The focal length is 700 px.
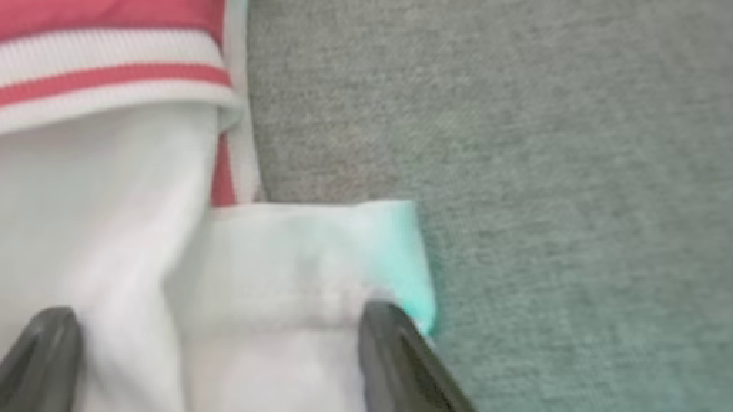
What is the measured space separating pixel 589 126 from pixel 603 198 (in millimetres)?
14

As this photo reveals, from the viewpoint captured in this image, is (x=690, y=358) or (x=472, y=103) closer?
(x=690, y=358)

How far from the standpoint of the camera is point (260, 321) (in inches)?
3.86

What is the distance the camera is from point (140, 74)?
0.102 meters

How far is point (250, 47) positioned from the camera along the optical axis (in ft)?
0.424

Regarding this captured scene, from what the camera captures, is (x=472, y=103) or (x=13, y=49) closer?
(x=13, y=49)

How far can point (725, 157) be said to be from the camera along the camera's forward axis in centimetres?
11.6

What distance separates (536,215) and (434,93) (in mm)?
28

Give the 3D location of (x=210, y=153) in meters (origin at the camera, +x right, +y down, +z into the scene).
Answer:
(-0.023, -0.008, 0.105)

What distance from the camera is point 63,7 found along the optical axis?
0.105 metres

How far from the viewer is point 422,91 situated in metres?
0.123

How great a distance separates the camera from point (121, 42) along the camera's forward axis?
10.4 centimetres

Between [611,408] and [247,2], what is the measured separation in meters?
0.094

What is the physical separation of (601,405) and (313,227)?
0.044 m

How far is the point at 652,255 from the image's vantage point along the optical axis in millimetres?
106

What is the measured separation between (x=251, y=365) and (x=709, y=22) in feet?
0.316

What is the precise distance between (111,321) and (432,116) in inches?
2.40

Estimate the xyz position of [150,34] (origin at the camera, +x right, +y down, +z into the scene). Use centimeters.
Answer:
(-3.3, -2.7, 10.6)

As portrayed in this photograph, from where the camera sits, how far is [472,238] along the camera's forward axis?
4.19 inches

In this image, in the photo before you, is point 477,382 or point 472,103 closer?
point 477,382

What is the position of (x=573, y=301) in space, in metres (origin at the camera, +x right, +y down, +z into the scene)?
(0.027, 0.013, 0.101)
